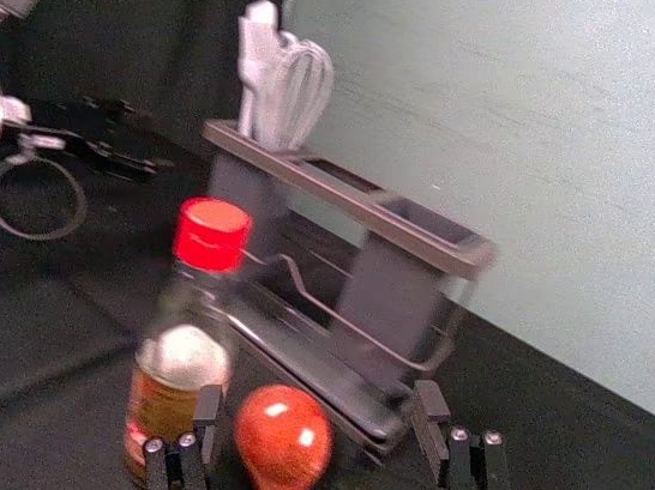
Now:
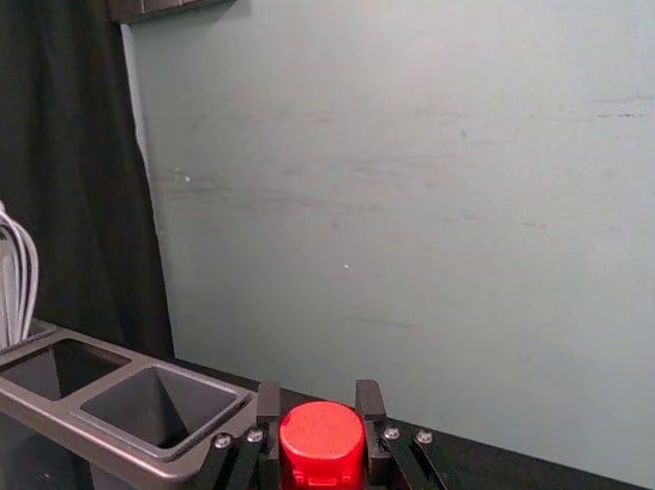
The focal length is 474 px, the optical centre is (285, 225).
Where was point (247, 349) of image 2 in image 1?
hidden
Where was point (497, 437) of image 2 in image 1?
hidden
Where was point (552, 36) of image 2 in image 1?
out of view
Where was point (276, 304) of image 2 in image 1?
hidden
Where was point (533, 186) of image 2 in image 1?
[639, 177]
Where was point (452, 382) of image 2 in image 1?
[486, 311]
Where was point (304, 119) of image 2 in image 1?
[456, 44]
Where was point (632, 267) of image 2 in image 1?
out of view
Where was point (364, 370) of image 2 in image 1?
hidden
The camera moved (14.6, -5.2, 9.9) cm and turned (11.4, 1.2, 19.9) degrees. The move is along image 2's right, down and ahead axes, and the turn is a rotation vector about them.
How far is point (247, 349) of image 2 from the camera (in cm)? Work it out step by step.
In image 1: hidden, so can't triangulate
Estimated depth: about 90.1 cm
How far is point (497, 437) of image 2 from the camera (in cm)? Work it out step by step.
In image 1: hidden, so can't triangulate
Estimated depth: about 69.5 cm
